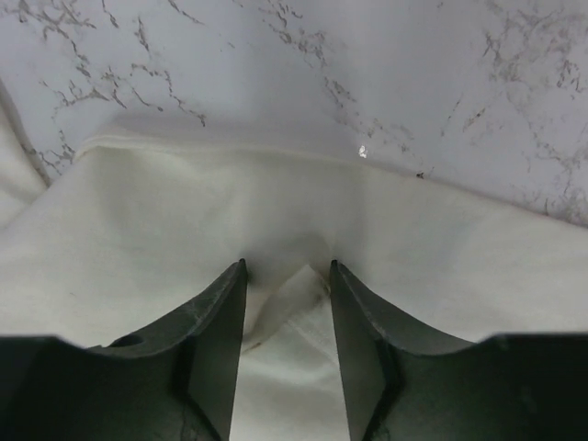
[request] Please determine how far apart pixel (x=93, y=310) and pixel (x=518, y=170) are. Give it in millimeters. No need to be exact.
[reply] 179 mm.
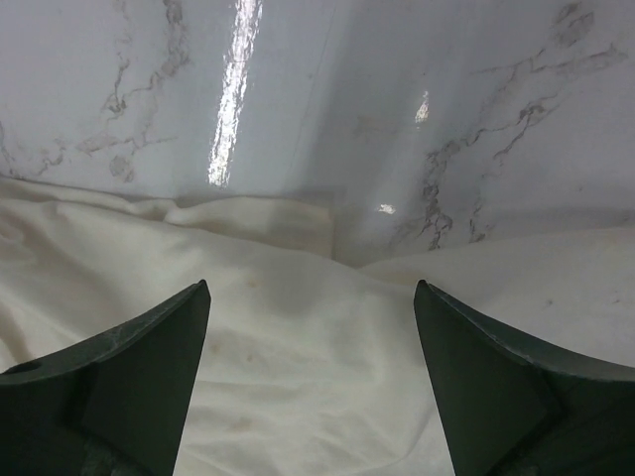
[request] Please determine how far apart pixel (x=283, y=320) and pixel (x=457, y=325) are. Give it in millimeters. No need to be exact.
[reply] 89 mm.
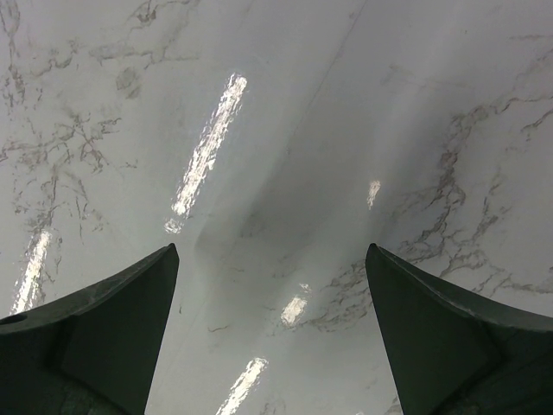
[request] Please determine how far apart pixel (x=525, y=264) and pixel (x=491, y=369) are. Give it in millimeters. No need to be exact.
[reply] 104 mm.
